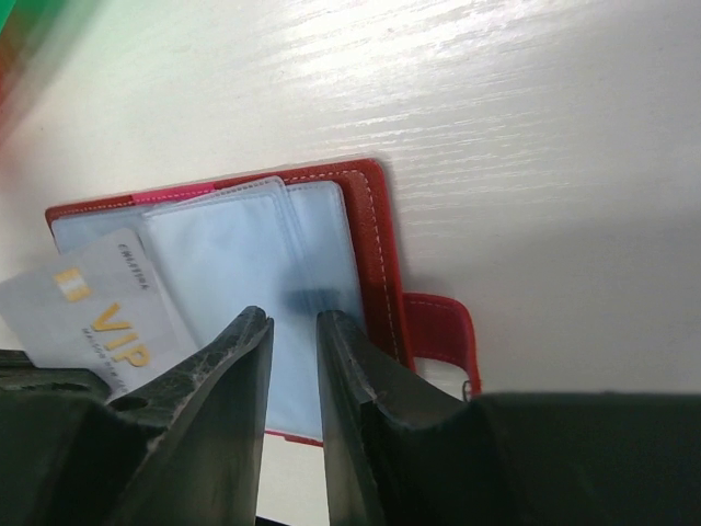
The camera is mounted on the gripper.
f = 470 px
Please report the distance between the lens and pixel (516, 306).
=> About 13.2 cm from the camera.
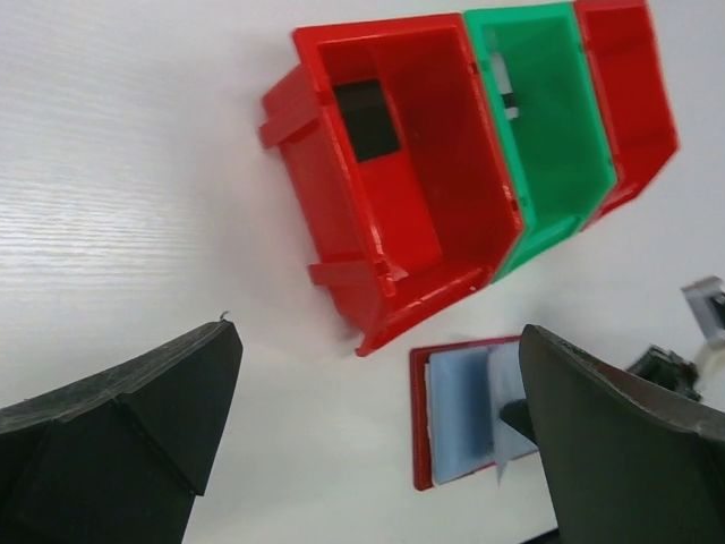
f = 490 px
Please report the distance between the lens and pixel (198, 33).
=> About 28.7 cm from the camera.
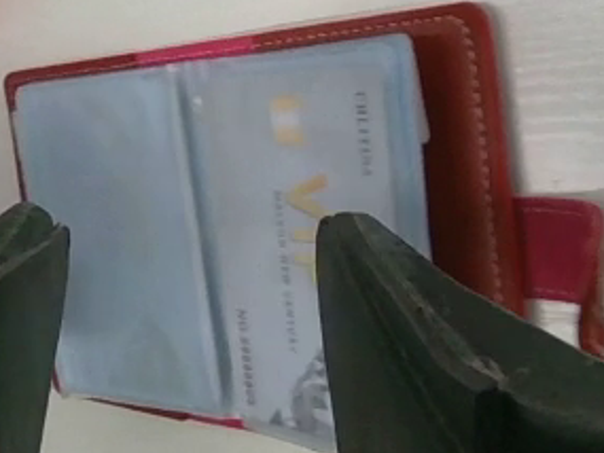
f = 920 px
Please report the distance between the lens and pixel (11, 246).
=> About 11.9 cm from the camera.
